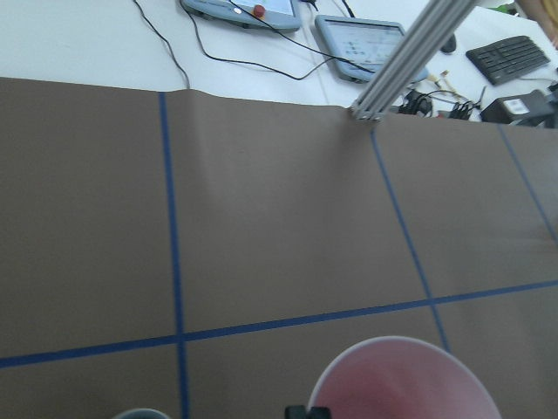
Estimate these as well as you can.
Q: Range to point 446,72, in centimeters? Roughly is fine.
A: 122 cm
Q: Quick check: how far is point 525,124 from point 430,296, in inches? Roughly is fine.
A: 30 in
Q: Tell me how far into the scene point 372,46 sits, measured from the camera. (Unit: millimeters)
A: 1091 mm
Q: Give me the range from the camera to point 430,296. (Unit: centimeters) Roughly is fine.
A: 66 cm
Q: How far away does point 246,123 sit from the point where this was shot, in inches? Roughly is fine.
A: 27 in
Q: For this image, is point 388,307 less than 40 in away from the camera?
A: yep
